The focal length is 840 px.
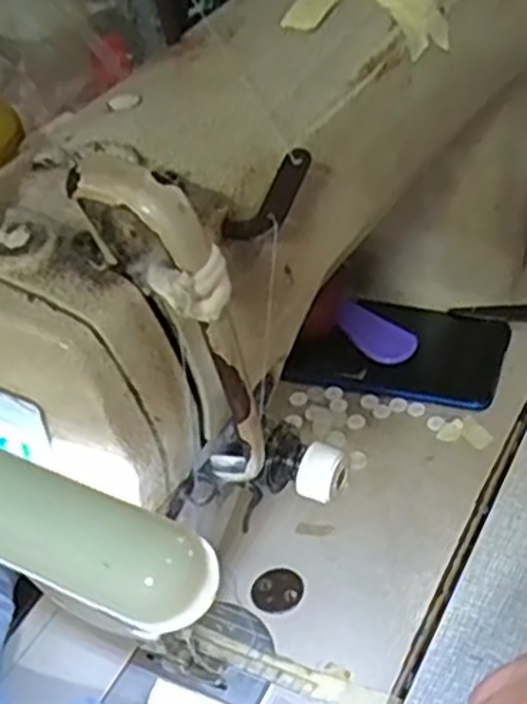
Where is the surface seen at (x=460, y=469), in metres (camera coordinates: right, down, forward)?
(0.103, 0.062, 0.426)

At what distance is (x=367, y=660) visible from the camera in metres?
0.35

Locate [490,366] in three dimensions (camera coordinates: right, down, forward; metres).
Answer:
(0.138, 0.010, 0.499)

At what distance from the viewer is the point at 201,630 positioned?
1.223 feet

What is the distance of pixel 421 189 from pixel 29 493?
33.0 centimetres

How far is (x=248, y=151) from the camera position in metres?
0.25

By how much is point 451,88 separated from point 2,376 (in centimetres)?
22.4

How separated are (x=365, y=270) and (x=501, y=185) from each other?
0.314ft

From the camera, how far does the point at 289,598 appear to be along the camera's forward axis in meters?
0.38

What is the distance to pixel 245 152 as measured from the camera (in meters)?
0.25

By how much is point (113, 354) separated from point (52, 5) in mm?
428

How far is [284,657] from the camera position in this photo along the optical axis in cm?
36.0

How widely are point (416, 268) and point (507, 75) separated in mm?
118

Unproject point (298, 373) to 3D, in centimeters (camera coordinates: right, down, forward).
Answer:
(2.2, 1.5, 48.5)

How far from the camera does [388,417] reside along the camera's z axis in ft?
1.51

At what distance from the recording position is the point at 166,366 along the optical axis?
22.4 cm

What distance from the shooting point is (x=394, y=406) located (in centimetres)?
46.4
